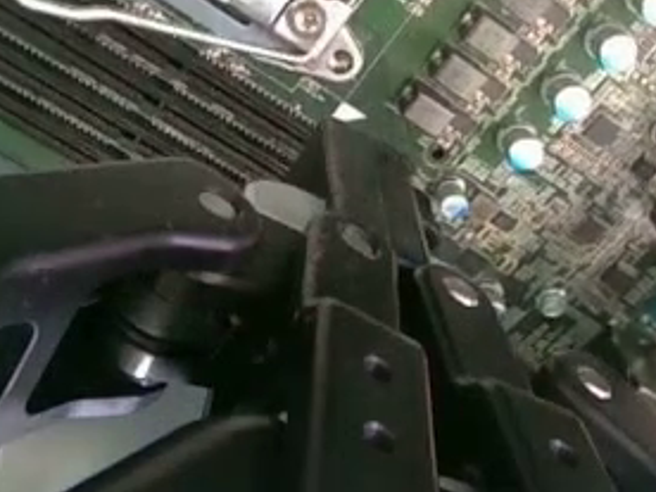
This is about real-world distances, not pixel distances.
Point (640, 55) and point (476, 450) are 14 cm apart.
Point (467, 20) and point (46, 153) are 10 cm apart.
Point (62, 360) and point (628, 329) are 18 cm apart.
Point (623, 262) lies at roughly 24 cm from the camera.
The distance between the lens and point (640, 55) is 21 cm.
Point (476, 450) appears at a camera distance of 10 cm.
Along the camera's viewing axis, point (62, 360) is 11 cm out.
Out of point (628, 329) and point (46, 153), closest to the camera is point (46, 153).
